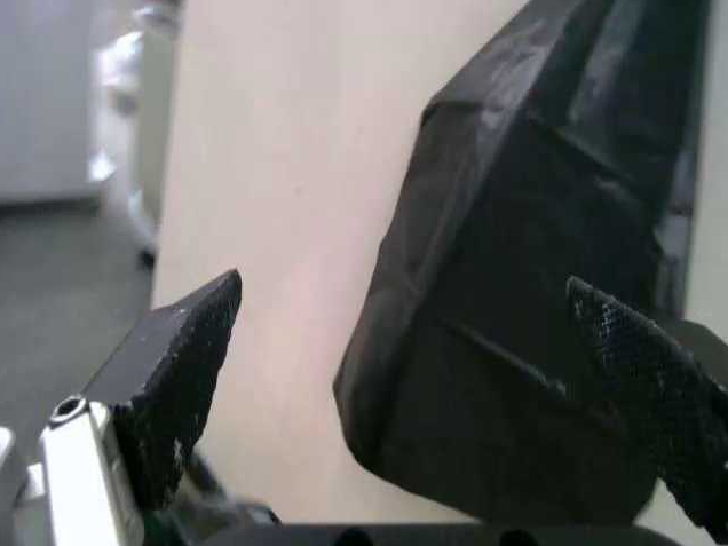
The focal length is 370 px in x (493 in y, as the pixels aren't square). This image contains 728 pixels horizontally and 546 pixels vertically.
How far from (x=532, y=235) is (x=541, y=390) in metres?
0.09

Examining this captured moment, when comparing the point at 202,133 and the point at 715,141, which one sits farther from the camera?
the point at 202,133

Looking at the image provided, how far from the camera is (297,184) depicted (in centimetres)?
46.7

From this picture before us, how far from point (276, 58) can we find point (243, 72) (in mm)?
63

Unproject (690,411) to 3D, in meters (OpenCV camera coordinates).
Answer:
(0.066, 0.021, 0.074)

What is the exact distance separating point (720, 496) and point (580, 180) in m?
0.24

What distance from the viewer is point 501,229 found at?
286mm

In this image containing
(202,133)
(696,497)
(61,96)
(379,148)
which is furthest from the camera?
(61,96)

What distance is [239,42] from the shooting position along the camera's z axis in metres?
0.49

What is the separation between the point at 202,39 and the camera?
0.53 m

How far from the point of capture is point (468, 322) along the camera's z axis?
0.940 ft

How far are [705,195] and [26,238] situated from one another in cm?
134.1

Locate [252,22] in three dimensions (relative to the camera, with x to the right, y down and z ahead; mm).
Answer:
(-143, -241, 472)

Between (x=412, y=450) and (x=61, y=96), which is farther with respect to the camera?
(x=61, y=96)

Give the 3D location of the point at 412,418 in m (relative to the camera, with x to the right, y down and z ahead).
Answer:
(0.040, 0.089, 0.303)

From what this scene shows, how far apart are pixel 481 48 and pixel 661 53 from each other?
12.9cm

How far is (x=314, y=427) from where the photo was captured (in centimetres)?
51.0

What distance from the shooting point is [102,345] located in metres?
0.84

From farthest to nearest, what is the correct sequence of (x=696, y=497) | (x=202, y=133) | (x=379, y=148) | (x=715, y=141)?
(x=202, y=133), (x=379, y=148), (x=715, y=141), (x=696, y=497)

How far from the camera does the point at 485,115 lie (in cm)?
29.2

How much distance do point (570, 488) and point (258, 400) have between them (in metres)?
0.43

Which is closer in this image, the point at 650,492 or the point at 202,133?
the point at 650,492

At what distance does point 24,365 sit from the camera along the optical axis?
72.9cm
